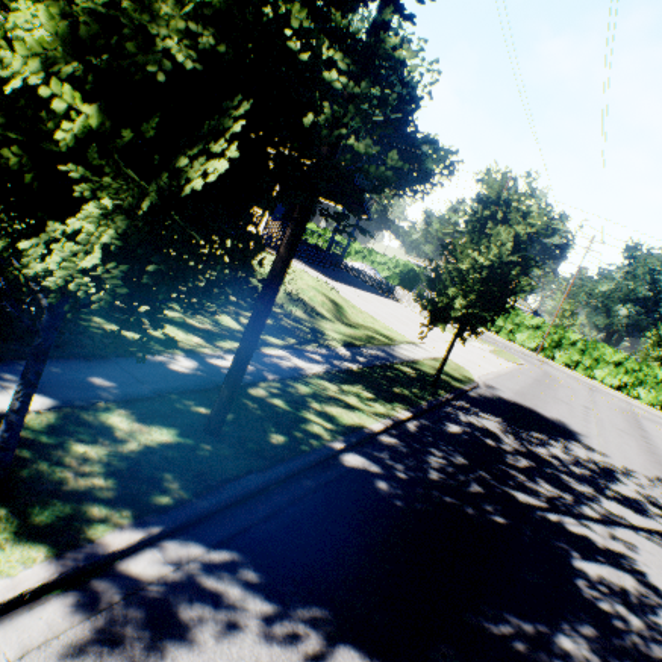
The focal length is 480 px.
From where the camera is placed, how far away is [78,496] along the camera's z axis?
14.9 feet

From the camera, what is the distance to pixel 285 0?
2463 millimetres

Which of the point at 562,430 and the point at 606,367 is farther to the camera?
the point at 606,367

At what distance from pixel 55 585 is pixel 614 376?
48577mm

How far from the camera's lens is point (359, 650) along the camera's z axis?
4.40m

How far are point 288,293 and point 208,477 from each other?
12706 mm

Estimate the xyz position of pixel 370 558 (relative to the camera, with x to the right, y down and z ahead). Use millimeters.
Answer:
(449, 2530, 5685)

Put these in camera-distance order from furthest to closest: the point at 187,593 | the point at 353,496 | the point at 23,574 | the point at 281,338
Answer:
the point at 281,338
the point at 353,496
the point at 187,593
the point at 23,574

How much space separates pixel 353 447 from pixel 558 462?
23.6 ft

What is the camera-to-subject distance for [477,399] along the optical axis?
16.3 meters

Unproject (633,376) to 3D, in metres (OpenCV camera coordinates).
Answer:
(26.71, 3.87, 42.79)

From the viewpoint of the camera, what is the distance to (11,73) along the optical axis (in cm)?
274

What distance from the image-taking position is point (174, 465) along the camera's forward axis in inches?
220

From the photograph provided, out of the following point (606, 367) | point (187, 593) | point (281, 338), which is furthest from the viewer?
point (606, 367)

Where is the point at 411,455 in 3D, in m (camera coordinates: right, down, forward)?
(1.49, 2.25, 9.13)

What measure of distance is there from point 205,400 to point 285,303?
10.1 m

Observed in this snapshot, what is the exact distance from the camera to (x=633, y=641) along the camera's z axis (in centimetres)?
631

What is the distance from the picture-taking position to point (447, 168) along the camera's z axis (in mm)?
72668

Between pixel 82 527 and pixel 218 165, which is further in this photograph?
pixel 82 527

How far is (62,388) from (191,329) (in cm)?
455

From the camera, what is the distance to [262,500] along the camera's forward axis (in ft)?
19.3

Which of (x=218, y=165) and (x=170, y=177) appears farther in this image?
(x=170, y=177)

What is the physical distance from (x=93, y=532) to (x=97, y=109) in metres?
3.38
